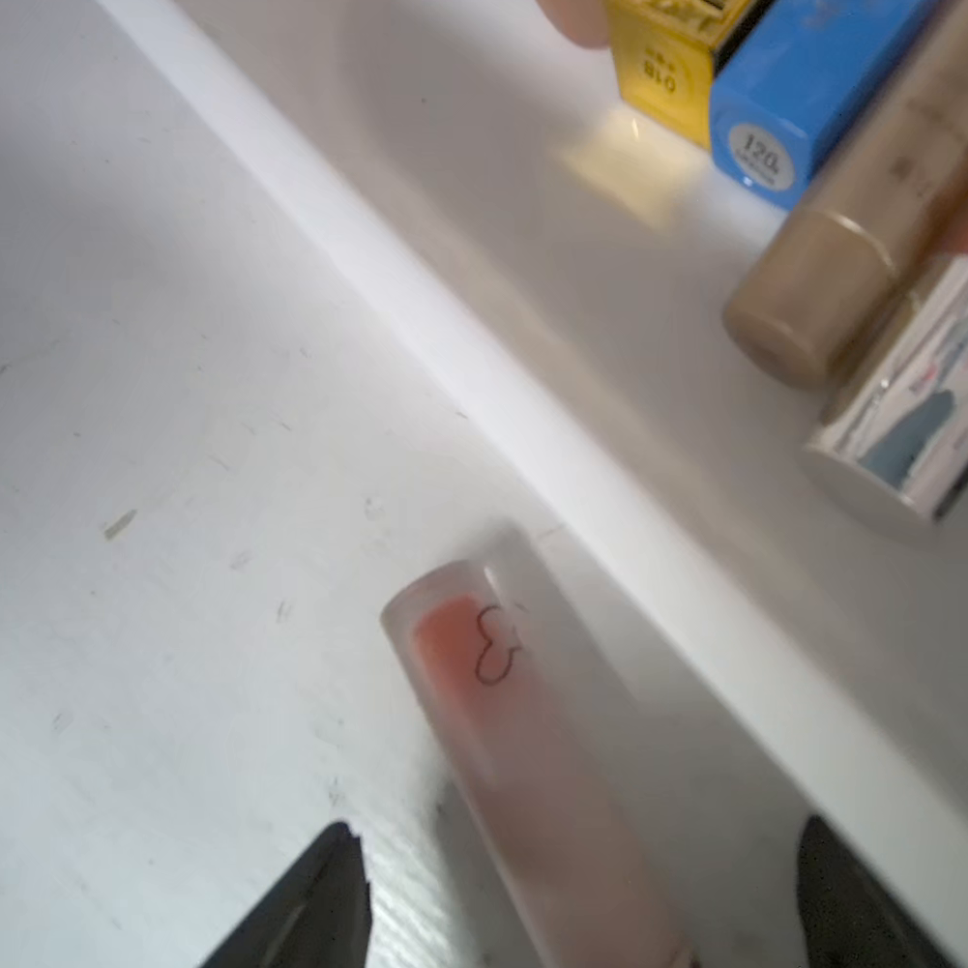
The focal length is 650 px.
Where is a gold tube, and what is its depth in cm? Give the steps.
Pixel: (805, 313)
Endpoints: (854, 127), (961, 203)
Size in pixels = √((961 - 854)² + (203 - 127)²) = 131 px
Real size ≈ 1.9 cm
Distance = focal length × real size / size in pixels = 650 × 1.9 / 131 = 9.4 cm
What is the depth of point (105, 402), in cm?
13.8
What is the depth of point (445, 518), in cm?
11.8
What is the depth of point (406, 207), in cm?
13.1
